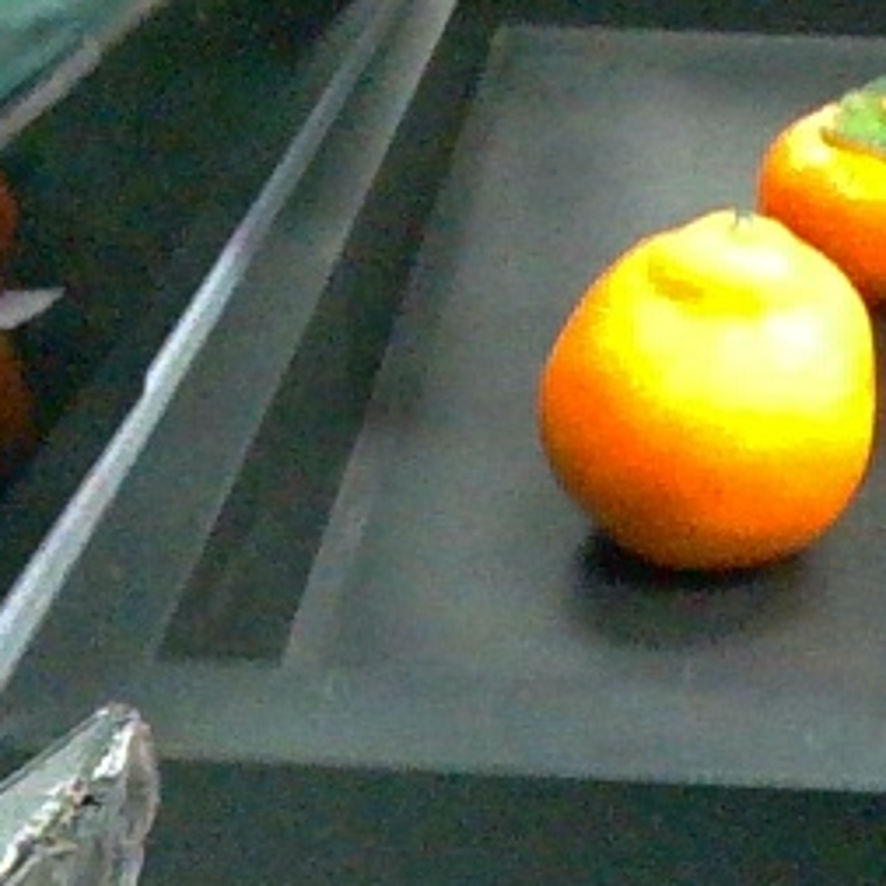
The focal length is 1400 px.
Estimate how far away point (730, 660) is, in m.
0.347
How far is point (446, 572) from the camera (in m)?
0.375
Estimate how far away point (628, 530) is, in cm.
36.1
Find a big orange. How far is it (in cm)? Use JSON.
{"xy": [705, 386], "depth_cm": 34.2}
